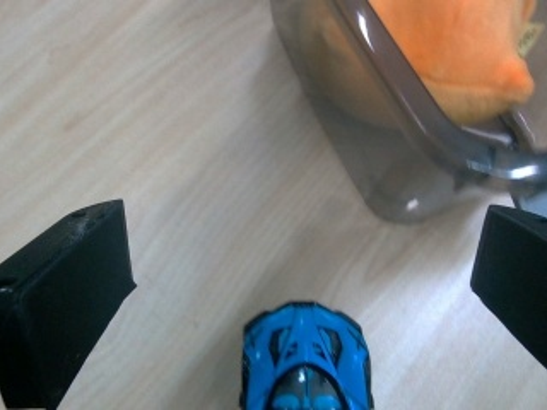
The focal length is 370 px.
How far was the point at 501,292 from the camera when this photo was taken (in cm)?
8.7

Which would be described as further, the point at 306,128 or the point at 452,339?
the point at 306,128

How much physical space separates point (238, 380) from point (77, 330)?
6.14 inches

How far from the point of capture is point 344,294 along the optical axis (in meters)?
0.222

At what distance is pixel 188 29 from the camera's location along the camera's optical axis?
28.7cm

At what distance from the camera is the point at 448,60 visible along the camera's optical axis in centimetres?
17.2

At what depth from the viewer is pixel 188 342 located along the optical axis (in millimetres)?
215

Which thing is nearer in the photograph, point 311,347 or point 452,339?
point 311,347

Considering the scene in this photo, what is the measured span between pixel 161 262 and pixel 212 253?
0.033 meters

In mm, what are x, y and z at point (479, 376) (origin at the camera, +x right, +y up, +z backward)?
(115, -96, -207)

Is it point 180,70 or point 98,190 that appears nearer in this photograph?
point 98,190

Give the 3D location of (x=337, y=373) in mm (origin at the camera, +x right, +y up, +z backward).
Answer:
(32, -85, -188)

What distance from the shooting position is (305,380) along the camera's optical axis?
186 millimetres

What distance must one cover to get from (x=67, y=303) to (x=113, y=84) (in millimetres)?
244

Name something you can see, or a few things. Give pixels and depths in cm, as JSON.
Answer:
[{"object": "plush toy", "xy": [453, 52], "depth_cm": 17.0}]

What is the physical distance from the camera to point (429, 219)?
23.6cm

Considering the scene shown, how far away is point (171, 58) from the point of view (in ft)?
0.915

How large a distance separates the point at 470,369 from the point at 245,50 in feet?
0.845
